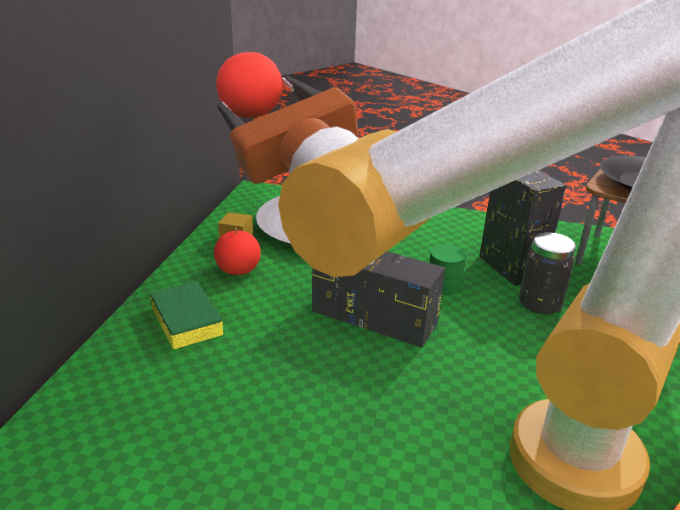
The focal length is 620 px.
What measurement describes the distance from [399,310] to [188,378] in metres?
0.287

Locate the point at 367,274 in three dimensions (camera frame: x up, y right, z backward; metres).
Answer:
(-0.027, 0.037, -0.825)

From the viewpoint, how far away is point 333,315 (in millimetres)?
886

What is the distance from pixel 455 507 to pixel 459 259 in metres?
0.403

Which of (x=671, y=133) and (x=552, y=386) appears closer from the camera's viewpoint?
(x=671, y=133)

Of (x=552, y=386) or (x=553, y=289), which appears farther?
(x=553, y=289)

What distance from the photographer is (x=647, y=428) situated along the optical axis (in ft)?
2.361

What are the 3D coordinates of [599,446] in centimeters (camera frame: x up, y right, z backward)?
(-18.7, 25.4, -60.2)

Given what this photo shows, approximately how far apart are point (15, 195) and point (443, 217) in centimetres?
75.6

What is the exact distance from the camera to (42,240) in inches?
28.70

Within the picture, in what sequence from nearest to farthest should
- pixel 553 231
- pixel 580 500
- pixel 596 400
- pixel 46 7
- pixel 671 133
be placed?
pixel 671 133 < pixel 596 400 < pixel 580 500 < pixel 46 7 < pixel 553 231

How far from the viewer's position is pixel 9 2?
0.628 m

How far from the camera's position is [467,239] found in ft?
3.654

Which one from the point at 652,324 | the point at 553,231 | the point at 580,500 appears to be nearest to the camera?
the point at 652,324

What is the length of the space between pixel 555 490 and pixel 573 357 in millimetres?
152

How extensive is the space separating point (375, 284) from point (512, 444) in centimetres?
26.8

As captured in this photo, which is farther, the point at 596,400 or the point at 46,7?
the point at 46,7

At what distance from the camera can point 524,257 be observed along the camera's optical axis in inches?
37.68

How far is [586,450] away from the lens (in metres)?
0.607

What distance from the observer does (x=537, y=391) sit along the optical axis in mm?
769

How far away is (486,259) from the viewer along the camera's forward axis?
40.96 inches

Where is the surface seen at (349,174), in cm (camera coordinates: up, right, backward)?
(6.5, 0.8, -50.0)

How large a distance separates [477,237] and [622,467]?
1.825 ft
